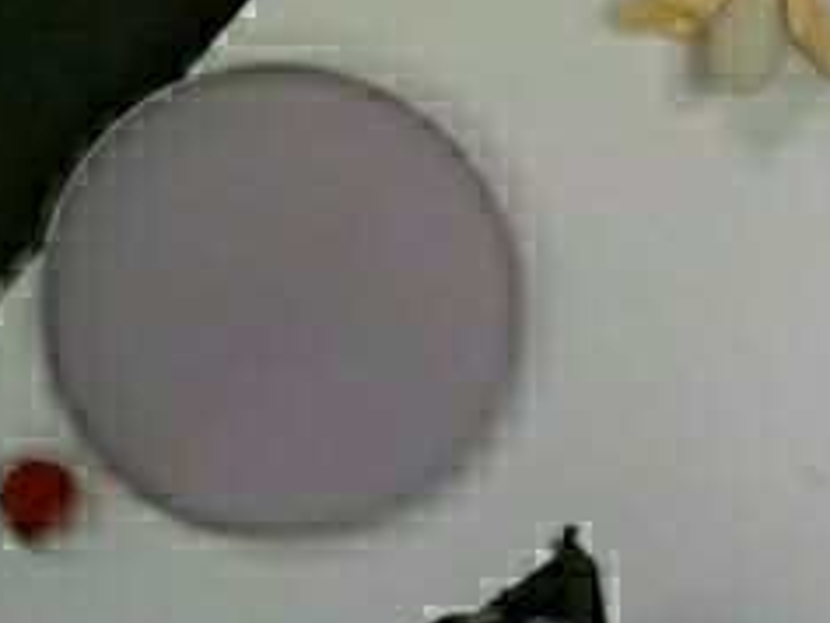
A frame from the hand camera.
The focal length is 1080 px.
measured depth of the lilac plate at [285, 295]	48 centimeters.
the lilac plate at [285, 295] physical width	21 centimeters.
